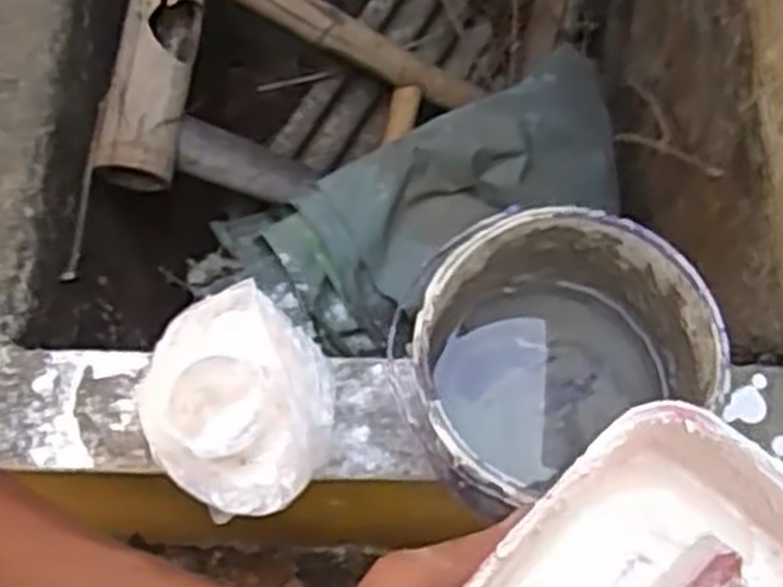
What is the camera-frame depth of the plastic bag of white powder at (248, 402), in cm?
72.1
